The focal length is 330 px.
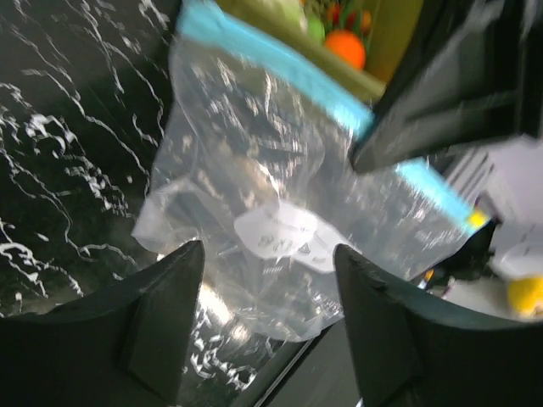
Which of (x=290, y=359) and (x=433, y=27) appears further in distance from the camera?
(x=290, y=359)

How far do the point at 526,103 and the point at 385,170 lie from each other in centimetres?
6.9

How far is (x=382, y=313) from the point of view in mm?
92

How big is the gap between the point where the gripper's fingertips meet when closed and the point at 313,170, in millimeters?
59

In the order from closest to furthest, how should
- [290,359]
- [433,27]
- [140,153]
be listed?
[433,27], [140,153], [290,359]

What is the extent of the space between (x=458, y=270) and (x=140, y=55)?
0.513 meters

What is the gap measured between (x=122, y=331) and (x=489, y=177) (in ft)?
2.706

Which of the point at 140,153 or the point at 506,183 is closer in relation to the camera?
the point at 140,153

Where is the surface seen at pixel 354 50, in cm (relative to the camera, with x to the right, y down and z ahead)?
(10.6, -20.3, 42.6)

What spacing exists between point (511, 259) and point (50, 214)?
1.772ft

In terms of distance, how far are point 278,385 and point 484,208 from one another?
57.0 centimetres

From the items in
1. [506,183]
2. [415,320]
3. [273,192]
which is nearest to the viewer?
[415,320]

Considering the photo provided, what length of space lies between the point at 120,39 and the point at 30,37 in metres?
0.087

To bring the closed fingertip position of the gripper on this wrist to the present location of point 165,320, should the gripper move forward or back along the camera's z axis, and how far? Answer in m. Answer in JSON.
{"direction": "back", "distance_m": 0.042}

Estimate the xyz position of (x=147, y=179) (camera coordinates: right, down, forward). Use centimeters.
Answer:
(-14.6, -3.2, 38.3)

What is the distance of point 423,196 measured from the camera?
19.9 cm

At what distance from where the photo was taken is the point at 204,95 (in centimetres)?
15.6

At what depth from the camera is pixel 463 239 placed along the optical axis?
0.222 meters

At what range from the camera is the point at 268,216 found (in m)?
0.201

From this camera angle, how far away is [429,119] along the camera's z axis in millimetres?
166

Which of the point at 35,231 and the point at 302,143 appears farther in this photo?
the point at 35,231

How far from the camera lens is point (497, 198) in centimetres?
72.7

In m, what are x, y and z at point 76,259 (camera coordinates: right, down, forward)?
(-0.205, 0.056, 0.343)

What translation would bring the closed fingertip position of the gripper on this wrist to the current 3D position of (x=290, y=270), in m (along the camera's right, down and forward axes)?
(0.014, 0.026, 0.083)

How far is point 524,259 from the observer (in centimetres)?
40.5

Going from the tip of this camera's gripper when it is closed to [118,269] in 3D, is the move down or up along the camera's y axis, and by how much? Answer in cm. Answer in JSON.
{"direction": "down", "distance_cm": 4.9}

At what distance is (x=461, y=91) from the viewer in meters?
0.159
